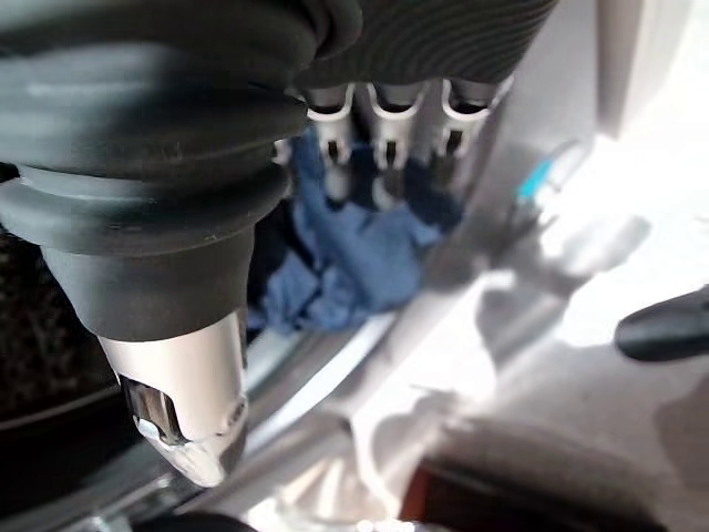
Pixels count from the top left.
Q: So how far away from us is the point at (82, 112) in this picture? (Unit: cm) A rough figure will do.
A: 4 centimetres.
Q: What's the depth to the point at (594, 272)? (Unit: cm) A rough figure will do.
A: 45 centimetres.
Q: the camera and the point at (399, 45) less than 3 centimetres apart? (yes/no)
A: No.
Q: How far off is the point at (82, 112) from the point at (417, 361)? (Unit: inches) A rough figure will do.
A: 22 inches.
